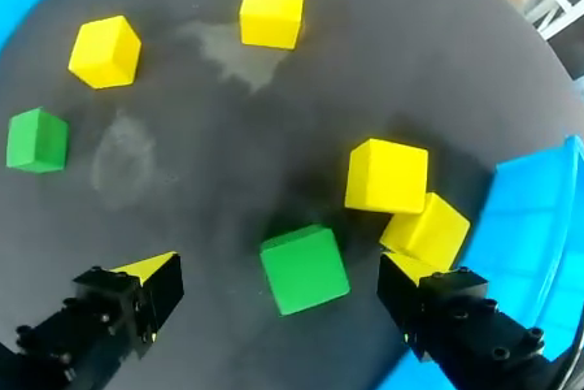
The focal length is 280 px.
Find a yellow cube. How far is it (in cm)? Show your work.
Pixel: (387, 176)
Edges: (383, 212), (392, 141)
Size in pixels = √((392 − 383)² + (212 − 141)²) = 72 px
Physical size ≈ 3.0 cm
Depth = focal length × physical size / size in pixels = 280 × 3.0 / 72 = 11.7 cm
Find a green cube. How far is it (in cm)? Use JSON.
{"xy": [304, 268], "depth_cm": 9.9}
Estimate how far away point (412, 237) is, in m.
0.11
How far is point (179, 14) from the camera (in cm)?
14.5
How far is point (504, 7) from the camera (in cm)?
17.8
